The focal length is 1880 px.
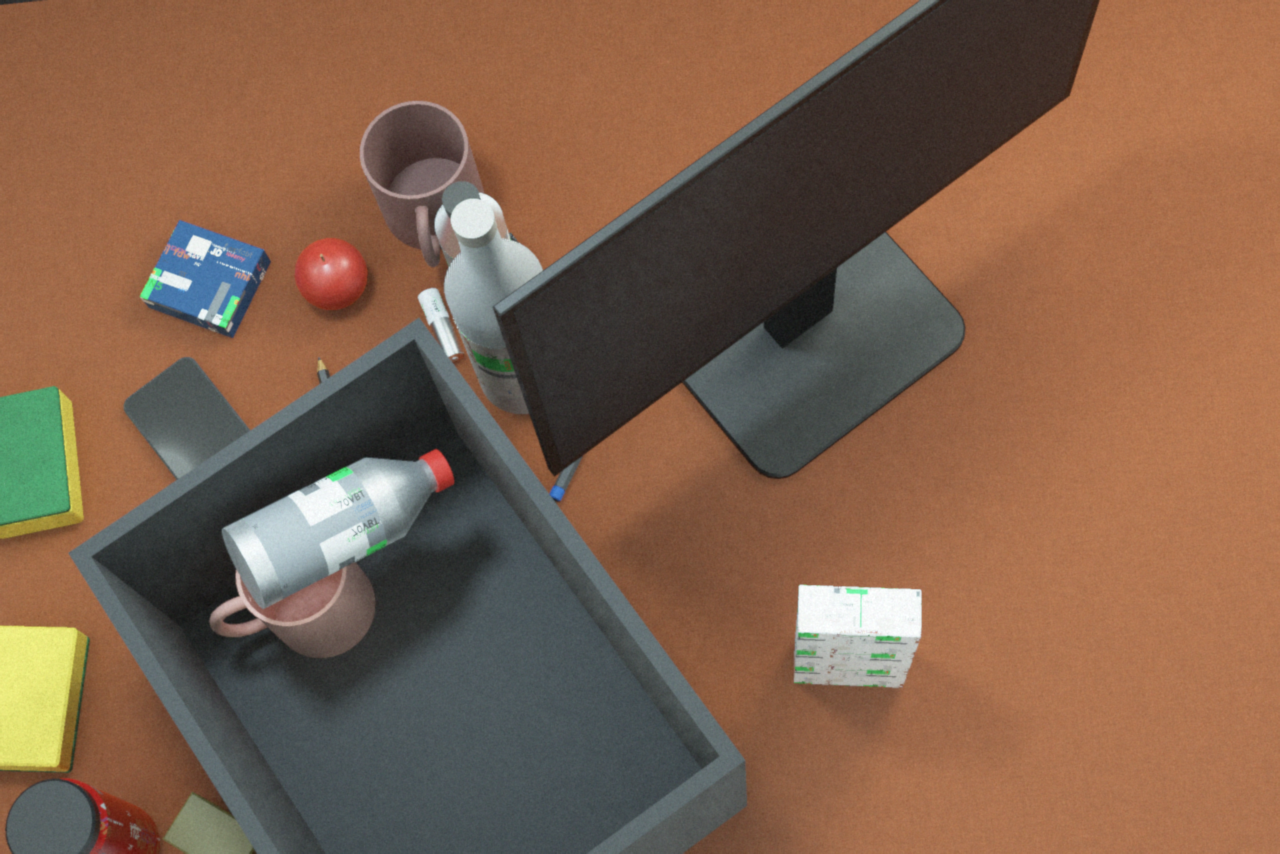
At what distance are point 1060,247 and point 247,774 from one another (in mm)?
797

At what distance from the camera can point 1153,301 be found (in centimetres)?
158.3

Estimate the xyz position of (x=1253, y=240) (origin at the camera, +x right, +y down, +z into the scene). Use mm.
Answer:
(520, -158, 1595)

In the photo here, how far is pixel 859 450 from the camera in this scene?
5.102ft

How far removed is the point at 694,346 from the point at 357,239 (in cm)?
39.4

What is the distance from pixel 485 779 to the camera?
4.859 feet

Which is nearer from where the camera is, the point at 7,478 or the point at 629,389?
the point at 629,389

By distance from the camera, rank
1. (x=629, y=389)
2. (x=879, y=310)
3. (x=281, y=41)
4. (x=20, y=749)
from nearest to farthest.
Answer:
(x=629, y=389)
(x=20, y=749)
(x=879, y=310)
(x=281, y=41)

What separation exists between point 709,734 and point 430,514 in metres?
0.389

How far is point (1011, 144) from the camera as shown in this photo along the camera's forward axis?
64.50 inches

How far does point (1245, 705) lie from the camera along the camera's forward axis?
146.8 centimetres

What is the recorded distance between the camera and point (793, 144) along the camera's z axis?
1211 millimetres

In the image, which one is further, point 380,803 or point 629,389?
point 380,803

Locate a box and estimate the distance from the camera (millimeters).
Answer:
(205, 278), 1613 millimeters

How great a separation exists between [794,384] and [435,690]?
15.23 inches

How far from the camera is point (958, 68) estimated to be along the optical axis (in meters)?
1.295

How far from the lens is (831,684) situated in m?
1.491

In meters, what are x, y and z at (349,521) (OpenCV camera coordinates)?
(-0.212, 0.069, 1.375)
